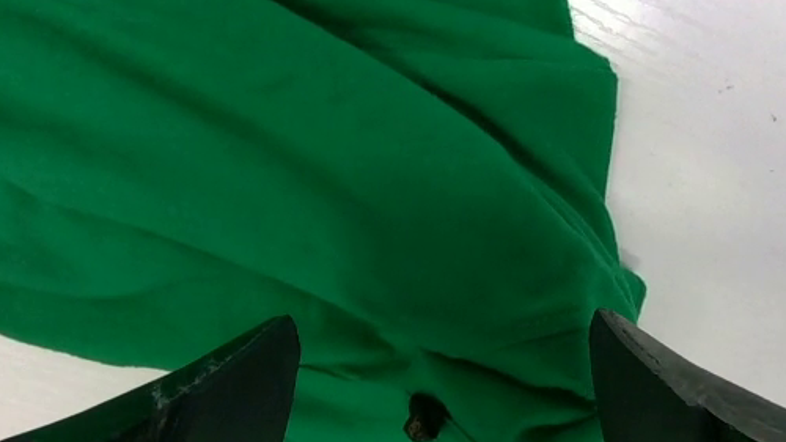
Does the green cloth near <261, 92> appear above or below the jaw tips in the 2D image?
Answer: The green cloth near <261, 92> appears above the jaw tips in the 2D image.
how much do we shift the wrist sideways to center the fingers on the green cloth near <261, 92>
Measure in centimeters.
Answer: 4.7 cm to the left to line up with the green cloth near <261, 92>.
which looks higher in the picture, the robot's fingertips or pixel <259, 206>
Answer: Pixel <259, 206> is higher in the picture.
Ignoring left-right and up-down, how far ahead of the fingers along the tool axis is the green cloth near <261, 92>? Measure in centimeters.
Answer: 5.3 cm in the pointing direction.
